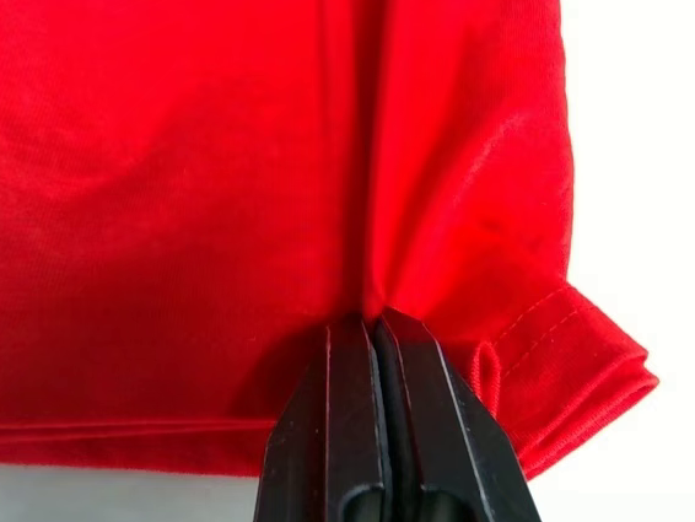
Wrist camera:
* **camera-to-pixel x=569, y=289 distance:** 95 millimeters.
* **measured distance pixel x=119, y=412 to pixel x=361, y=273:** 53 millimeters.
* **depth margin pixel x=540, y=42 over pixel x=400, y=349:** 27 millimeters.
* **sensor-to-pixel x=361, y=273 distance:** 95 millimeters.
* **distance camera to pixel x=119, y=412:** 89 millimeters.
* **pixel x=400, y=349 to pixel x=41, y=215 straight line:** 75 millimeters.
